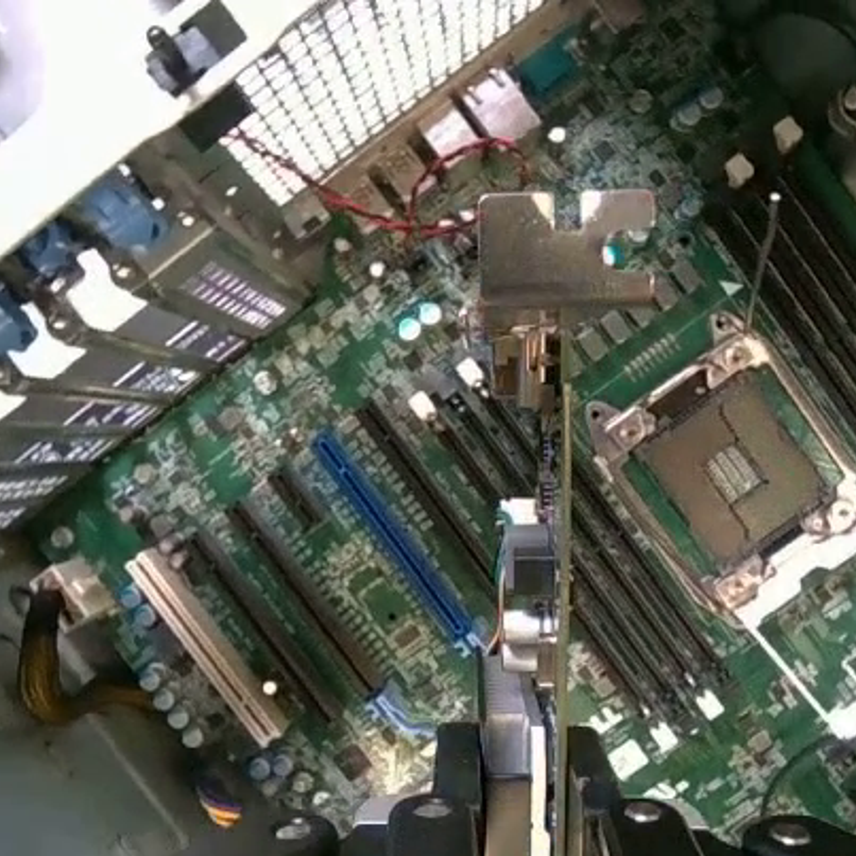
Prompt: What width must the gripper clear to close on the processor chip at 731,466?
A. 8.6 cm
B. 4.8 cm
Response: B.

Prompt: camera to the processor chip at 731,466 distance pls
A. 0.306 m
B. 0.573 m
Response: A.

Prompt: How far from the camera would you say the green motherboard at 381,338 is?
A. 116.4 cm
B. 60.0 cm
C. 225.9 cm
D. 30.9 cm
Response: D.

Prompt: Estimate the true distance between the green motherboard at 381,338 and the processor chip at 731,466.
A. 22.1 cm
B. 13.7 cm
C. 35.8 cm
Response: B.

